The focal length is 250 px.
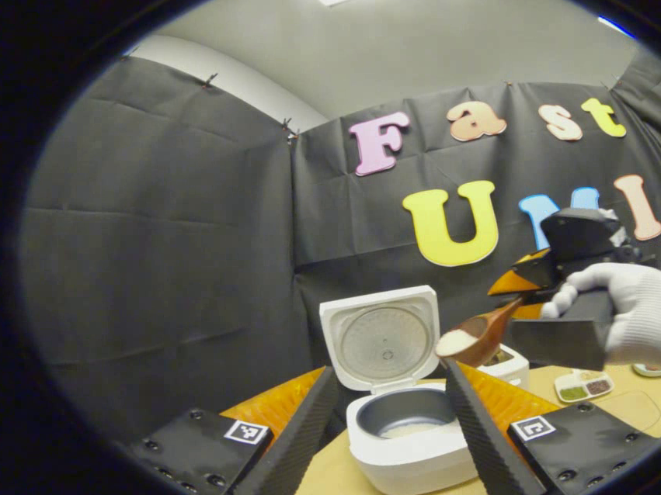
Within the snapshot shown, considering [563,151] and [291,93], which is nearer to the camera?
[563,151]

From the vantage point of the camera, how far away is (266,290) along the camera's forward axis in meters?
0.982

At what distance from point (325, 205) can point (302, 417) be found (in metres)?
1.099

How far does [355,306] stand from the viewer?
1.631 feet

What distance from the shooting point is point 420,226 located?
2.986ft

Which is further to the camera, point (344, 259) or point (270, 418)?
point (344, 259)

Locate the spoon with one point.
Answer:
[475,340]

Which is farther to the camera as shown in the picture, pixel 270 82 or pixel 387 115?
pixel 270 82

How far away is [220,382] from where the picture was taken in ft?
2.221

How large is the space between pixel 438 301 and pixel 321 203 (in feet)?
2.340

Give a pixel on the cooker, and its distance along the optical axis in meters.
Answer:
[408, 439], 0.288 meters

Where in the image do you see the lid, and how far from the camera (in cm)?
[380, 337], 52.0 cm

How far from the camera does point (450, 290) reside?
83.3cm

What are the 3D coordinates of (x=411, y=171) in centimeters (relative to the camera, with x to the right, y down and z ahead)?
(32.9, -37.5, 96.9)

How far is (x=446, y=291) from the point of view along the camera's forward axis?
842 mm

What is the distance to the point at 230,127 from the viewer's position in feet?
3.189

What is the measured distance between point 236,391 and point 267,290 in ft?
1.560

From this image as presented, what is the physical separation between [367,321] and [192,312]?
57.8 cm

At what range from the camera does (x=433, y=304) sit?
507mm

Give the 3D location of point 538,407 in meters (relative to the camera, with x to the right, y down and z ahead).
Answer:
(0.081, 0.078, 0.054)
